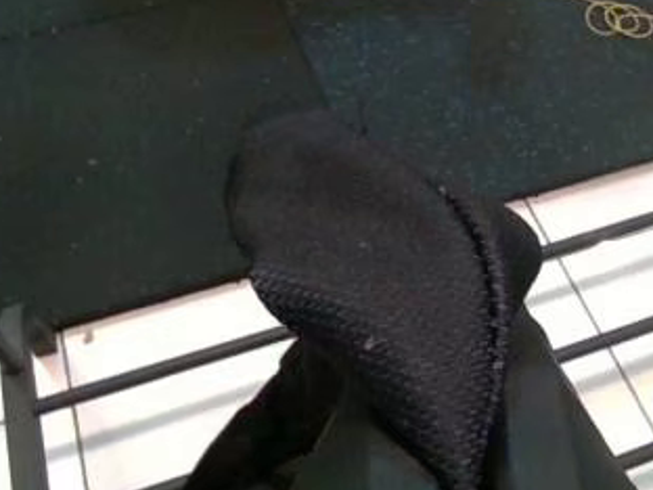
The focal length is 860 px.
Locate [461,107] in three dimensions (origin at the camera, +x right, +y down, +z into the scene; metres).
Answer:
(0.165, -0.167, 1.015)

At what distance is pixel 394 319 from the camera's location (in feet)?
0.244

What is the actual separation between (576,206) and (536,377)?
2.986 feet

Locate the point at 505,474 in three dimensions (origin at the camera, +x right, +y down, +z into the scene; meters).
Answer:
(0.015, 0.019, 0.069)

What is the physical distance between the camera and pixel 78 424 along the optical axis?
0.826 m

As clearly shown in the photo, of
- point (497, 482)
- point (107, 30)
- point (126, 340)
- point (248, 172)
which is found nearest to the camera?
point (497, 482)

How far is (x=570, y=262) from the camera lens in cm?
91.0

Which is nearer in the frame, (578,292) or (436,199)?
(436,199)

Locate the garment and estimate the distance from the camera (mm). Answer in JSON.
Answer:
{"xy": [381, 304], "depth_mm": 76}

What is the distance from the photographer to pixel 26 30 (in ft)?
3.584

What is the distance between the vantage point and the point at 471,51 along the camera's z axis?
1.064 metres

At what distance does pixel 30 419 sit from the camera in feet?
2.298

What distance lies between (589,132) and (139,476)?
0.628 m

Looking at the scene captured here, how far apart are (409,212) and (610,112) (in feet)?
3.271

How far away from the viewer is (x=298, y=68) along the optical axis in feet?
3.448

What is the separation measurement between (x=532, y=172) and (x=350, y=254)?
915mm

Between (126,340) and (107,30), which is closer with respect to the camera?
(126,340)

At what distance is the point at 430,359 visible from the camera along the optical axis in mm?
72
